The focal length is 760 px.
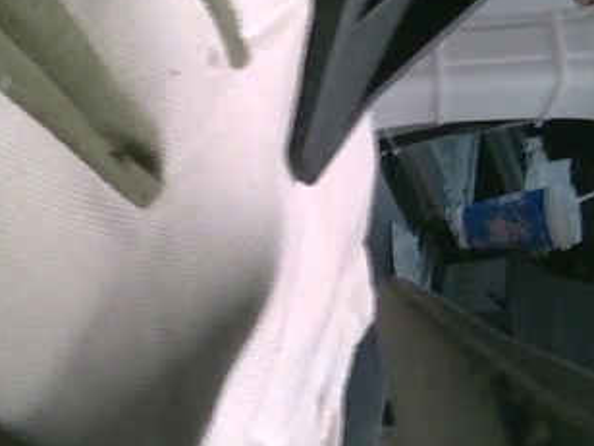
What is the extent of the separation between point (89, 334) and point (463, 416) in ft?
0.173

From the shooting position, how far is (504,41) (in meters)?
0.443

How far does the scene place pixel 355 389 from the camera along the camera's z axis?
0.810m

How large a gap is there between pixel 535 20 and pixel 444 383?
0.372 m

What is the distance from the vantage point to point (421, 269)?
1.035m

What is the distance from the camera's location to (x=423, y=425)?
128 millimetres

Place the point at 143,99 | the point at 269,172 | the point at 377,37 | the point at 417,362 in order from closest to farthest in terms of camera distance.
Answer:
the point at 143,99 → the point at 417,362 → the point at 269,172 → the point at 377,37

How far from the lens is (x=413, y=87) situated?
44.8 centimetres

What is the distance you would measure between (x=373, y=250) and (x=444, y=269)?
10.99 inches

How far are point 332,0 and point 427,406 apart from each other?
0.086 metres

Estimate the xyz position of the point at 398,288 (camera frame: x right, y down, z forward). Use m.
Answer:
(0.018, 0.012, 0.144)

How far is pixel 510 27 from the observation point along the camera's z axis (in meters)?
0.446

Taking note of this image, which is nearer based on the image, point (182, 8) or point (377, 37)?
point (182, 8)

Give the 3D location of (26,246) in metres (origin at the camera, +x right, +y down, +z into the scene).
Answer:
(-0.032, 0.003, 0.087)

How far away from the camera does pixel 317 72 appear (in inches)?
6.54

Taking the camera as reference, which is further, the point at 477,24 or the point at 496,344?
the point at 477,24

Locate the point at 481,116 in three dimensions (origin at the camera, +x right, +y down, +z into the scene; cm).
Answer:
(10.7, -6.3, 46.3)

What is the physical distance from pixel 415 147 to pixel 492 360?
0.918m

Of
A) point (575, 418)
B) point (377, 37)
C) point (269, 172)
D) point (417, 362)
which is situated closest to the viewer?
point (575, 418)

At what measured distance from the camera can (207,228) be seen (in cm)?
12.3

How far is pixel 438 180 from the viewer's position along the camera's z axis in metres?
1.073

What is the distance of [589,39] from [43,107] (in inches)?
15.90

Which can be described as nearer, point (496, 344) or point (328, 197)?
point (496, 344)
